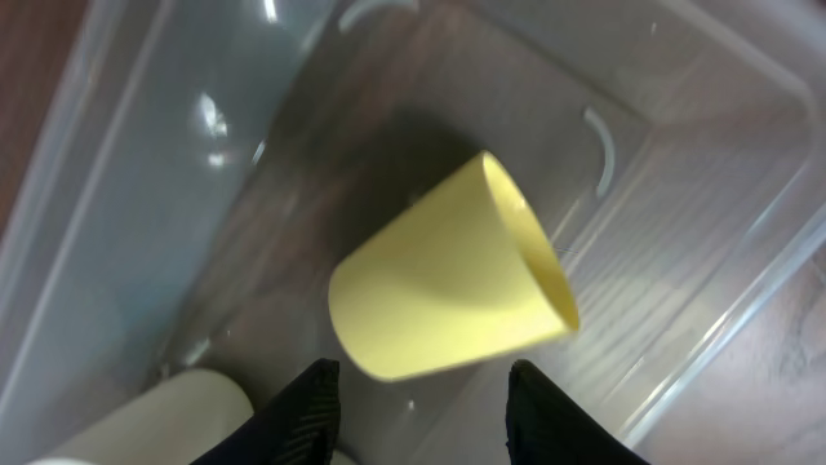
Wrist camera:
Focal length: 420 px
I need to center on the yellow cup at (452, 296). Shift left or right? Answer: right
Estimate depth: the yellow cup at (452, 296). Give it in centimeters. Answer: 13.9 cm
